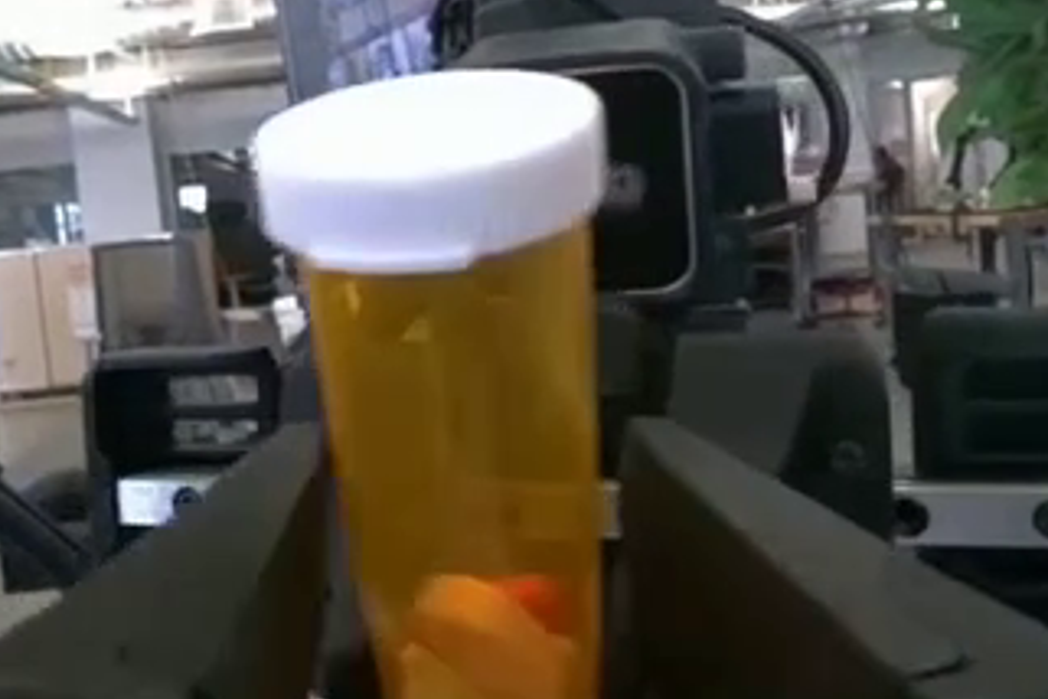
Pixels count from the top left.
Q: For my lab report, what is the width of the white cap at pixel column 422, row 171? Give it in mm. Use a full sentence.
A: The white cap at pixel column 422, row 171 measures 26 mm across.
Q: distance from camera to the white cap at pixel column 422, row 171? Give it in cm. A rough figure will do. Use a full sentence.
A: The estimated depth of the white cap at pixel column 422, row 171 from the camera is 7 cm.
